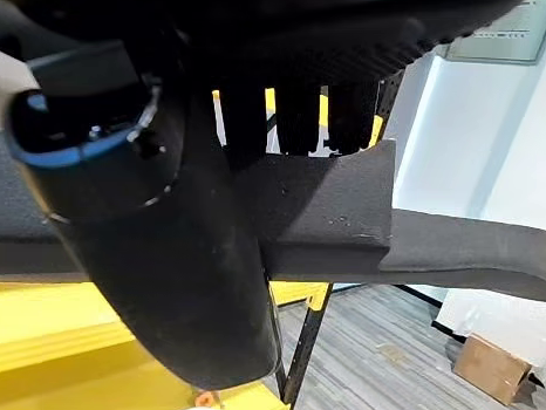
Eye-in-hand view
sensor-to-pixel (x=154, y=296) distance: 63 mm
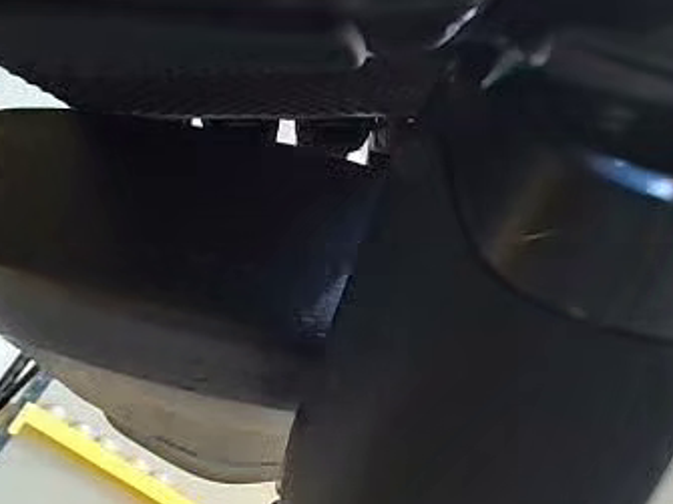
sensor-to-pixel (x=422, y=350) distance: 63 mm
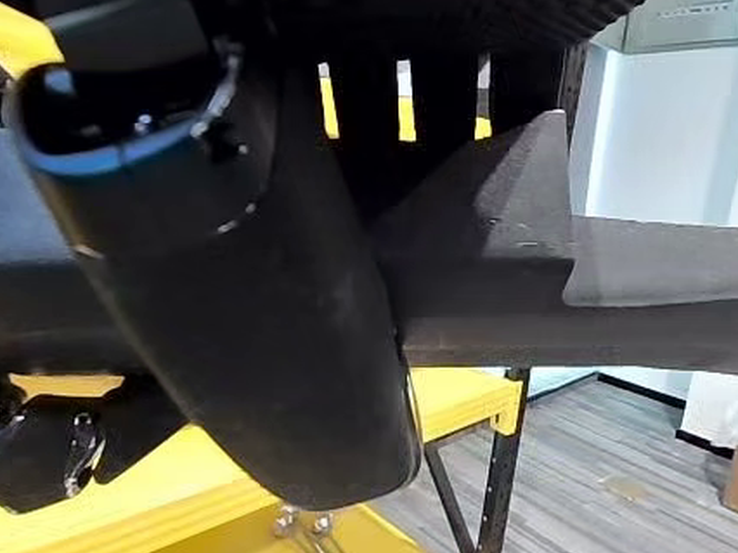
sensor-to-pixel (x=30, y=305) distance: 88 mm
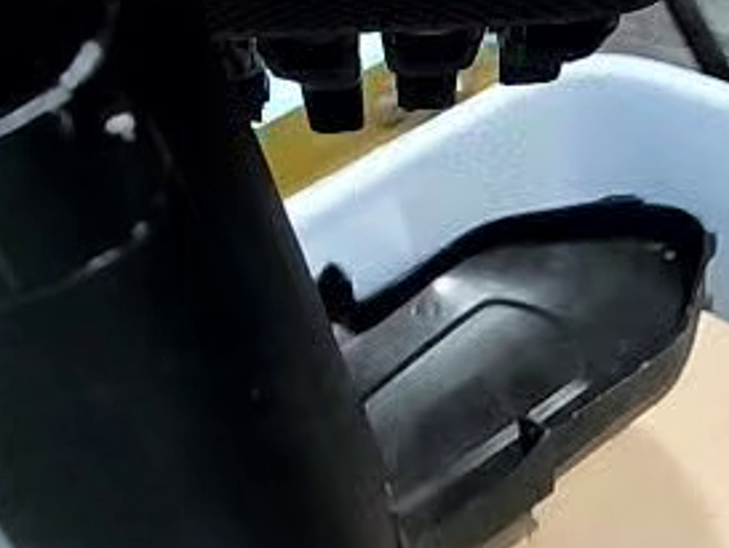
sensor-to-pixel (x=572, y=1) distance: 69 mm
